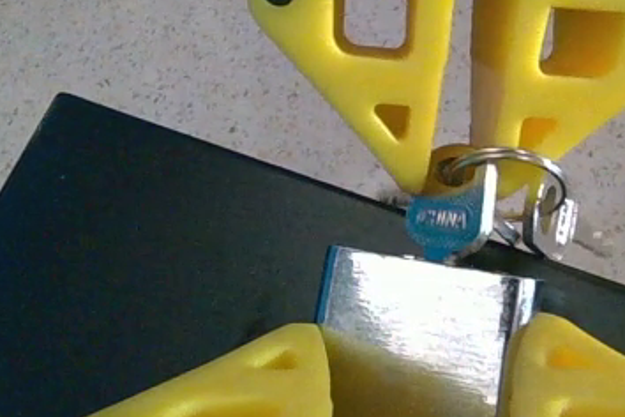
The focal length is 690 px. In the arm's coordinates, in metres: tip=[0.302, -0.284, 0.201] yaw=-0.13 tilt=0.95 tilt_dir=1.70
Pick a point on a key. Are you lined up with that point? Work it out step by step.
Key: at (444, 221)
Going straight down, the gripper lands at: (418, 370)
Error right in the image ≈ 0.004 m
Error up in the image ≈ 0.020 m
Image right, in the arm's axes = (cos(yaw), sin(yaw)) = (cos(-0.13), sin(-0.13)) = (0.992, -0.130)
Image up, in the arm's axes = (-sin(yaw), cos(yaw)) = (0.130, 0.992)
Move = error right * image right + error up * image up = 0.004 * (0.992, -0.130) + 0.020 * (0.130, 0.992) = (0.007, 0.019) m
Goal = tip + move = (0.302, -0.284) + (0.007, 0.019) = (0.309, -0.265) m
Distance to move = sqrt(0.007^2 + 0.019^2) = 0.02025 m
Lined up (within 0.02 m)? 0.02025 >= 0.02, so no
